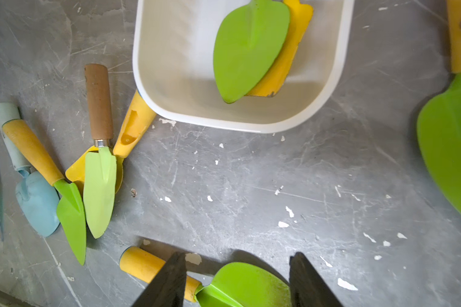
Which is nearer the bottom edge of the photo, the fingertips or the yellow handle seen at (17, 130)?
The fingertips

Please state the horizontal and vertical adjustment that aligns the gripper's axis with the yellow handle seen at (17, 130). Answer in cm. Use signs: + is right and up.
[-29.5, -2.0]

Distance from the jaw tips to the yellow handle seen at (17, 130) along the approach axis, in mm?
195

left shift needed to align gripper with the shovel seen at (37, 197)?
Yes

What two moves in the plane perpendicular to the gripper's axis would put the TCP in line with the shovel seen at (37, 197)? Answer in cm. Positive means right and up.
[-27.8, -10.5]

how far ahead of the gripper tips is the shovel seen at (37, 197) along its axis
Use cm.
16.7

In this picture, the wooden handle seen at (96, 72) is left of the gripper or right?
left

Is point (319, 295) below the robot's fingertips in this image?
Yes

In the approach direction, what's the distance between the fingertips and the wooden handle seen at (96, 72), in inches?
7.0

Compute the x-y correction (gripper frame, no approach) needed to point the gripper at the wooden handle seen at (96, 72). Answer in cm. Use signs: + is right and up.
[-15.4, 5.4]

